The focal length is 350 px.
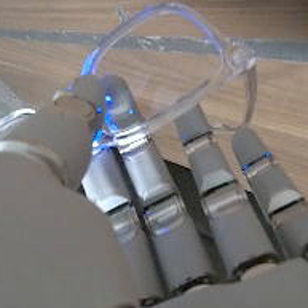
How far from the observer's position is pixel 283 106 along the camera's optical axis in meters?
0.317

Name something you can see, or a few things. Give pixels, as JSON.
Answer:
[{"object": "glasses", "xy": [180, 45]}]

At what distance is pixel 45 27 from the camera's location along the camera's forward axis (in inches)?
19.05

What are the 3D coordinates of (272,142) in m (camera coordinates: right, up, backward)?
(0.121, 0.009, -0.373)

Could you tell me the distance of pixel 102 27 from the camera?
39.6cm

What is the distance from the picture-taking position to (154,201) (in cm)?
12.6

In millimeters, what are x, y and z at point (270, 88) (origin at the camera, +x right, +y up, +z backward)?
(97, 48, -309)

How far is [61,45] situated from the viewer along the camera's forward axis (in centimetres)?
49.8

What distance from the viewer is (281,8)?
0.797 feet

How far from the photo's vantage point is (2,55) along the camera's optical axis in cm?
70.3

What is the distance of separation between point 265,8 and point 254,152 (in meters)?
0.141

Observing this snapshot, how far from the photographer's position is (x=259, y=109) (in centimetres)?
34.2

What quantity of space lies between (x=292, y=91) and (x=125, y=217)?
222mm
